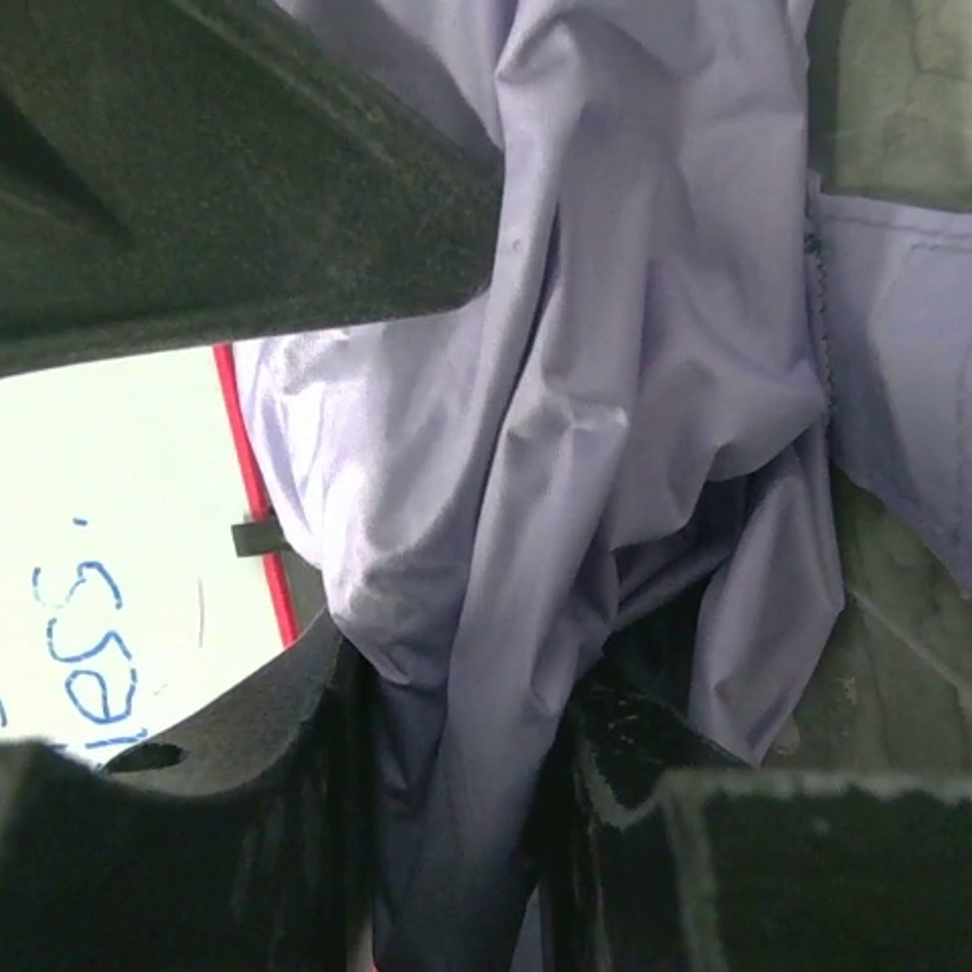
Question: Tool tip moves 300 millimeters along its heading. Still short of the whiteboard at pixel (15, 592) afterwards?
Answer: No

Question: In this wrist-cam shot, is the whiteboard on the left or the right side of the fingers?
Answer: It's left for the whiteboard.

